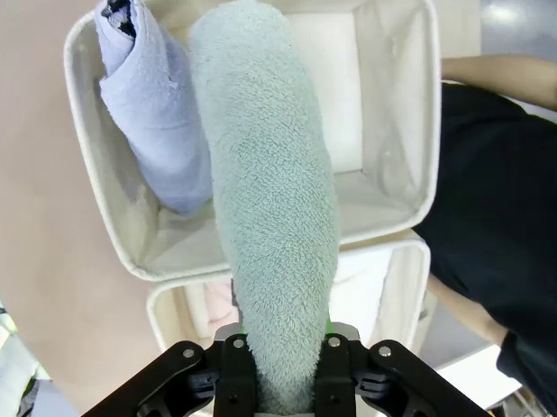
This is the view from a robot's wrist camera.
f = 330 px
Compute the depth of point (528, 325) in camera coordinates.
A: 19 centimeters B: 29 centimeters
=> B
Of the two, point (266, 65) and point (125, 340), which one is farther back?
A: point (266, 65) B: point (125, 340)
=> B
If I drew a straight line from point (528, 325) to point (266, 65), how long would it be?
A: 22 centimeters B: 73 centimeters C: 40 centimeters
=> C
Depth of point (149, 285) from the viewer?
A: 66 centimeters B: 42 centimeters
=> B
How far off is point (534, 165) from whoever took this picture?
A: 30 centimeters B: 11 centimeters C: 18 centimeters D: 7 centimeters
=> A
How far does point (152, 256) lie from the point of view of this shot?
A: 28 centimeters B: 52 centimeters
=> A
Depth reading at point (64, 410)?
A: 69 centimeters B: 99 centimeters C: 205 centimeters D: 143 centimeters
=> D
